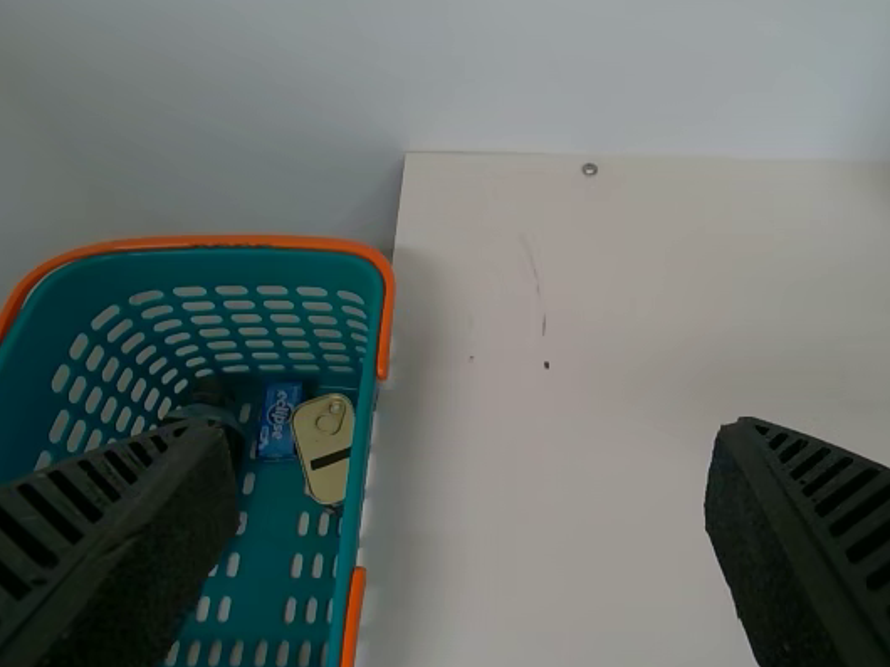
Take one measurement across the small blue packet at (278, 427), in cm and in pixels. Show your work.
Actual size ≈ 7.4 cm
Edge pixels: (273, 459), (285, 383)
Size in pixels = √((285 - 273)² + (459 - 383)²) = 77 px
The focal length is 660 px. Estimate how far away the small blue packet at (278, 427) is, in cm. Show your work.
Distance from the camera = focal length · actual size / size in pixels = 660 · 7.4 / 77 = 63.4 cm
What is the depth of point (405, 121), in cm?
57.5
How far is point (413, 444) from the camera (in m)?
0.478
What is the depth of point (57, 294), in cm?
47.4
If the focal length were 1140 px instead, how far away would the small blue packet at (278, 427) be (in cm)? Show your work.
Distance from the camera = focal length · actual size / size in pixels = 1140 · 7.4 / 77 = 109.6 cm
